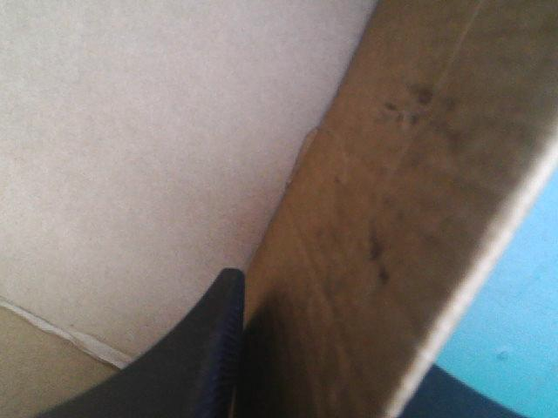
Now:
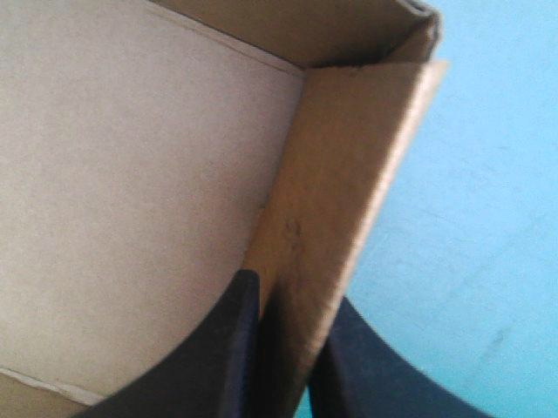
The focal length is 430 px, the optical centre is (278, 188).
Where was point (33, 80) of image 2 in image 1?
[59, 14]
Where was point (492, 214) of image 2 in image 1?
out of view
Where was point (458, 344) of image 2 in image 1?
[548, 331]
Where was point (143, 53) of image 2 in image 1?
out of view
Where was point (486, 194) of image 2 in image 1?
out of view
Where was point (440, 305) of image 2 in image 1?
[531, 285]
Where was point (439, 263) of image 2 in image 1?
[534, 236]
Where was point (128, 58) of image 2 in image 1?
out of view
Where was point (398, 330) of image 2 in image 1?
[477, 313]
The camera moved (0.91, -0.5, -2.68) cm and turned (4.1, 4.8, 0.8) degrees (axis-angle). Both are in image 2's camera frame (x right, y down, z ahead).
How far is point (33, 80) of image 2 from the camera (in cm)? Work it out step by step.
Same point in image 1: (59, 14)
Lens distortion: small
With the camera's turn undone = (59, 14) rotated by (-4.1, -4.8, -0.8) degrees = (16, 45)
Shift in y = 45 - 80 = -35 px
Pixels from centre = 45 - 188 = -143 px
Depth = (focal length * move down - pixels from centre * move ahead) / shift = (430 * (-0.5) - (-143) * (-2.68)) / (-35) = (-215 - 383.24) / (-35) = -598.24 / (-35) = 17.1 cm
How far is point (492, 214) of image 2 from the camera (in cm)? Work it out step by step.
Same point in image 1: out of view, so can't triangulate
Estimated depth: about 19.0 cm
